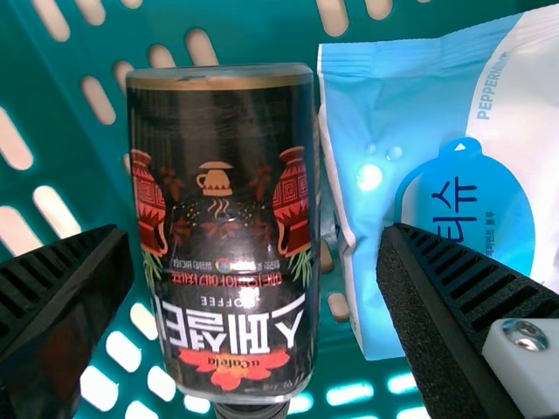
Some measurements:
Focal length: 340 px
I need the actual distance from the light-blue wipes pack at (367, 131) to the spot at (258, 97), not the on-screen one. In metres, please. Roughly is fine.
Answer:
It comes to 0.04 metres.
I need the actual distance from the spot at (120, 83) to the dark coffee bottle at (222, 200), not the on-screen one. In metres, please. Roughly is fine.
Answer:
It comes to 0.09 metres.
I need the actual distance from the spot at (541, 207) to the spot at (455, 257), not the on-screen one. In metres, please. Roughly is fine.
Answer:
It comes to 0.04 metres.
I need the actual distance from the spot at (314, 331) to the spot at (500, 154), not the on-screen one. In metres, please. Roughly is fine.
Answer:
It comes to 0.09 metres.
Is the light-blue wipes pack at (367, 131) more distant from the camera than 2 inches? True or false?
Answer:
true
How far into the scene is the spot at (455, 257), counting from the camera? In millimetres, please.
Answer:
96 millimetres, roughly.
